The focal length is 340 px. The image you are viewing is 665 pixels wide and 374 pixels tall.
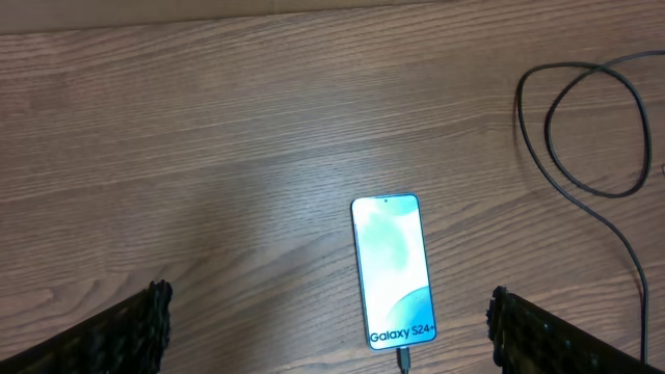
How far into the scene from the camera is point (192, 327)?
326 millimetres

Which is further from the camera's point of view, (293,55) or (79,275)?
(293,55)

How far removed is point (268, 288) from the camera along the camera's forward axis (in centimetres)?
34.3

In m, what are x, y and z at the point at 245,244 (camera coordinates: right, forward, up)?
(-0.089, 0.345, -0.058)

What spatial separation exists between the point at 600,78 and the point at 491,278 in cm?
31.3

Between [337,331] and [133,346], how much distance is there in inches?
11.55

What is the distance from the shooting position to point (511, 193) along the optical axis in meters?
0.402

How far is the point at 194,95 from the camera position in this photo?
1.170 ft

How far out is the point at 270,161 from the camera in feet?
1.182

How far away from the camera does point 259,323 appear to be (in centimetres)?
33.6

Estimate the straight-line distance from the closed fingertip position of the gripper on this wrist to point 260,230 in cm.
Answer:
26.5

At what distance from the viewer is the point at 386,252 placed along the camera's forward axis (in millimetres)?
359

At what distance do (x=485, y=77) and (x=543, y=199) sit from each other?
16.7cm

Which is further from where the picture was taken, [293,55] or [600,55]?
[600,55]

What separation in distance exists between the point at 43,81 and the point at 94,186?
119 mm

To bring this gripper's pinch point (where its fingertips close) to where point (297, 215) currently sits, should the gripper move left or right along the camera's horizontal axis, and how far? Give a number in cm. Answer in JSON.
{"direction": "left", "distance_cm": 3.7}

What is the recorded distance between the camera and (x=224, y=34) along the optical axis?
0.371 meters

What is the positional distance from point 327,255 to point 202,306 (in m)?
0.134

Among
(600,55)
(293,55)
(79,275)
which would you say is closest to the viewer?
(79,275)

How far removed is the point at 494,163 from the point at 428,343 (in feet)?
0.723

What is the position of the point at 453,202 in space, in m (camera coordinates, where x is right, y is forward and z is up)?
(0.138, 0.388, -0.017)

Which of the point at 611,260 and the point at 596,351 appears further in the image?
the point at 611,260

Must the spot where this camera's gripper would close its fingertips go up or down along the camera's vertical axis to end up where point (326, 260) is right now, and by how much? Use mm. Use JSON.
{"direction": "down", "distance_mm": 43}

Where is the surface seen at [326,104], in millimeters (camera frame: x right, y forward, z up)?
(-7, 379, 93)

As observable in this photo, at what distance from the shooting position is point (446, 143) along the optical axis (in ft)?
1.302

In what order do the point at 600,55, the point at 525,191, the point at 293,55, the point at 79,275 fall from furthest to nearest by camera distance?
the point at 600,55
the point at 525,191
the point at 293,55
the point at 79,275

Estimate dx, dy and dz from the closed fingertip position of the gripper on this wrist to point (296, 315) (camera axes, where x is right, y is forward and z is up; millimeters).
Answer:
(-36, 248, -96)
